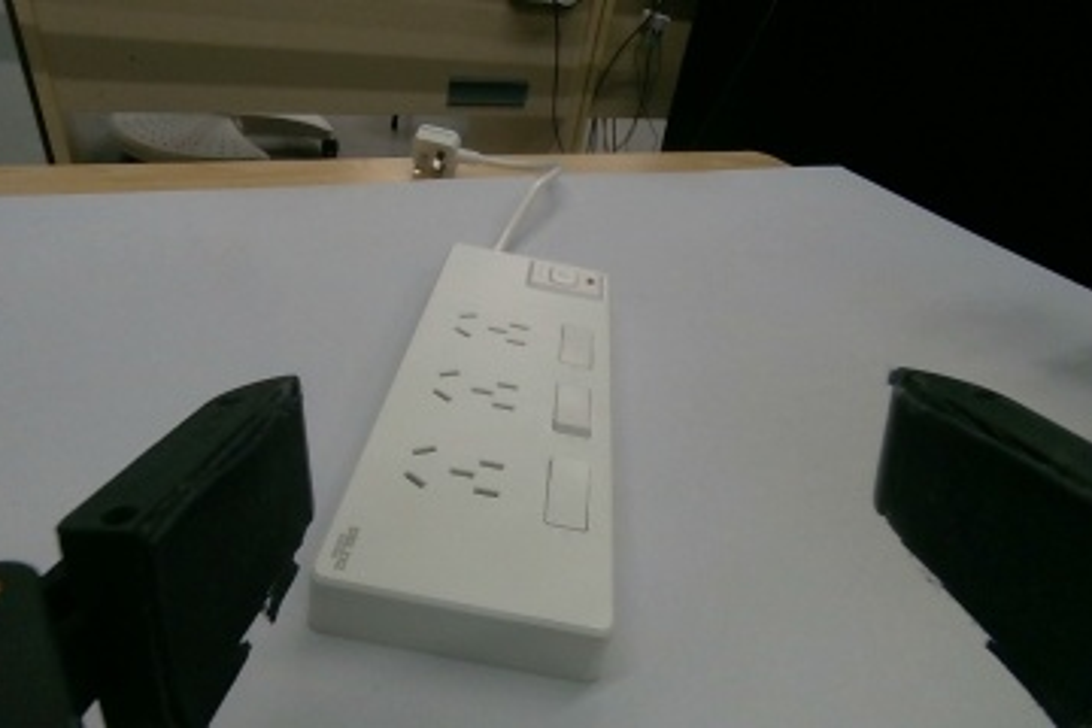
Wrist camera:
Edge to edge, how wide is the white power strip in inches?
Answer:
3.3 inches.
Tell me the distance from the camera to the plug at (438,144). (in inches)
Answer:
20.3 inches.
How far does the white power strip lie from the point of view of this shot in inches?
Answer:
7.4 inches.
